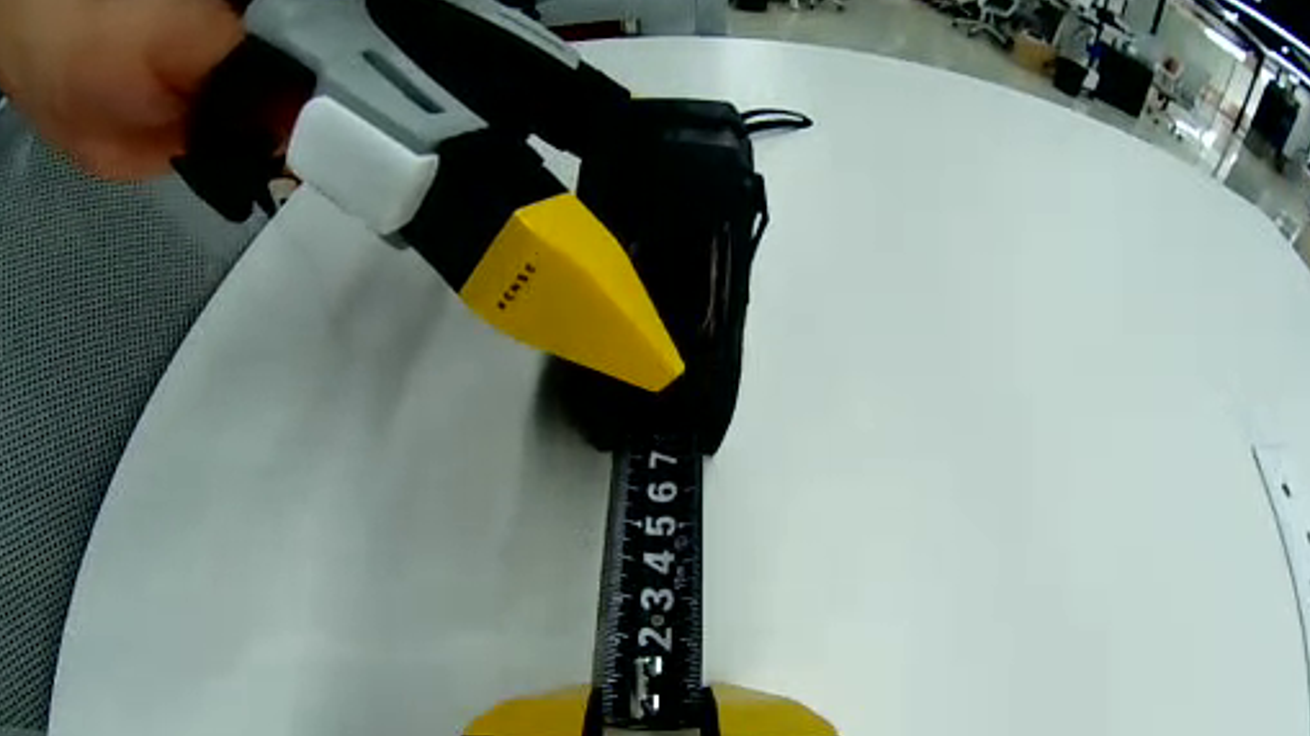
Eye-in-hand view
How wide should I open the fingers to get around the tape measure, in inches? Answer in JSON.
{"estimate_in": 0.9}
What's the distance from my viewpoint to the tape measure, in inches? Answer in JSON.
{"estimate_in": 4.6}
